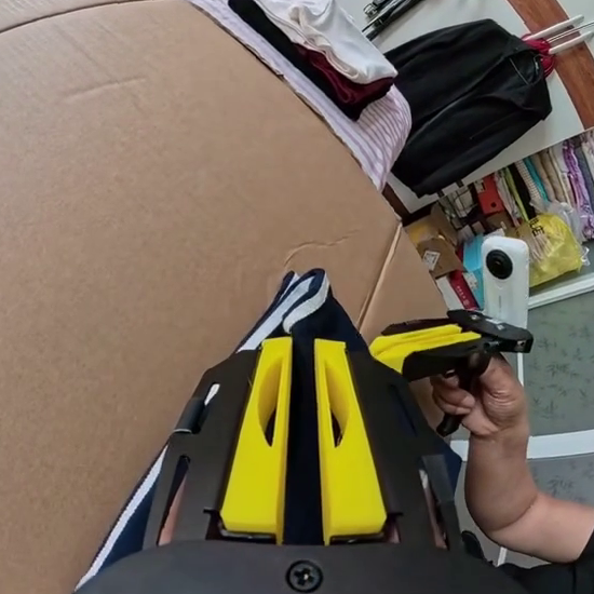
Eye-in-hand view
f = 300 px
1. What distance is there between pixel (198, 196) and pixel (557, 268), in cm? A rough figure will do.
approx 223 cm
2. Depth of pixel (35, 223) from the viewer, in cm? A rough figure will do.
It's about 17 cm away.
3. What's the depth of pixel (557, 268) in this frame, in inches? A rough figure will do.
Maybe 62 in.
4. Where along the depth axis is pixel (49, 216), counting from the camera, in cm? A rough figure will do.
I'd say 18 cm.
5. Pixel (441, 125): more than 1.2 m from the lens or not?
yes
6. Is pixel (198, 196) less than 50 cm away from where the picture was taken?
yes
